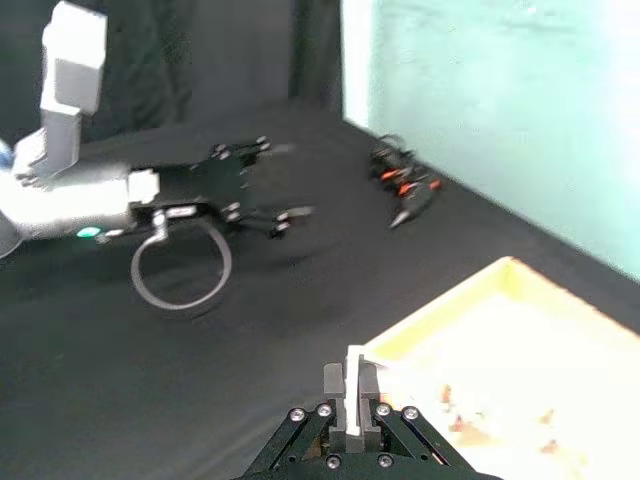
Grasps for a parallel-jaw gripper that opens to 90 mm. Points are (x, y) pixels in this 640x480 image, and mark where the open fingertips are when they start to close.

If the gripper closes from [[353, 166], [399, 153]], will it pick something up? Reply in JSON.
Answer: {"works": false, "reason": "off_balance"}

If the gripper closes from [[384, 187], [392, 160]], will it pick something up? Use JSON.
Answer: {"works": true}

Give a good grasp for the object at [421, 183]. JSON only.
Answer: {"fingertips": [[387, 190], [433, 173]]}

